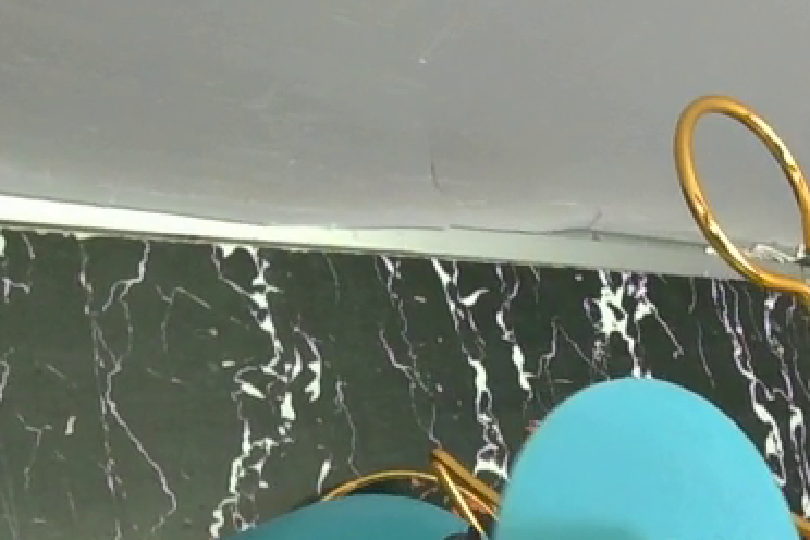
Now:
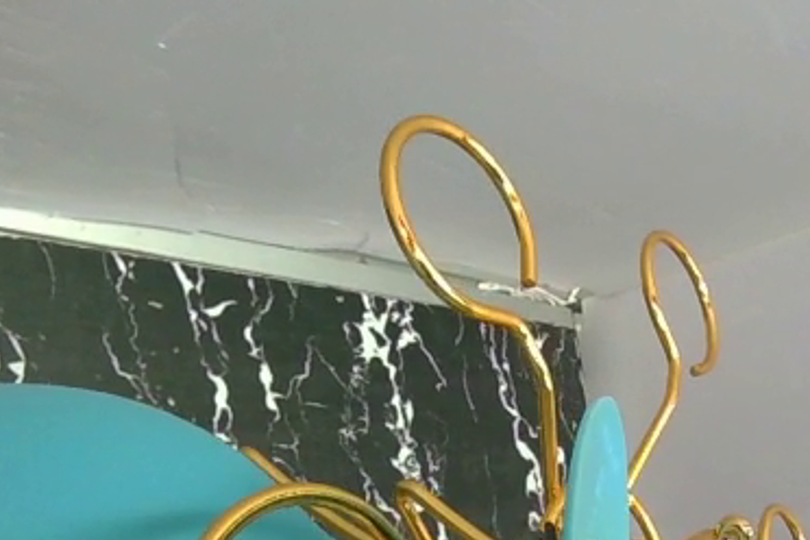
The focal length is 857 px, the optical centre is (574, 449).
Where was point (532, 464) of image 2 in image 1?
[771, 427]
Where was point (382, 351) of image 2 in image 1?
[620, 325]
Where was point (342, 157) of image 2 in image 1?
[579, 141]
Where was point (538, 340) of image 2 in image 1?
[770, 300]
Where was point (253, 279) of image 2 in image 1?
[500, 267]
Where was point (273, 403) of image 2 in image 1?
[526, 383]
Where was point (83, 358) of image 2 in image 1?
[366, 353]
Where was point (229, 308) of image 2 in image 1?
[482, 296]
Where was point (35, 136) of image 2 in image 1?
[318, 158]
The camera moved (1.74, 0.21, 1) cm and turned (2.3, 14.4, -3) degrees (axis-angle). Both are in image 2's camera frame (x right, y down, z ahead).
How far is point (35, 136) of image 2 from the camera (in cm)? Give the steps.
Match in image 1: (318, 158)
Lens distortion: too large to triangulate
Depth ≈ 37.6 cm
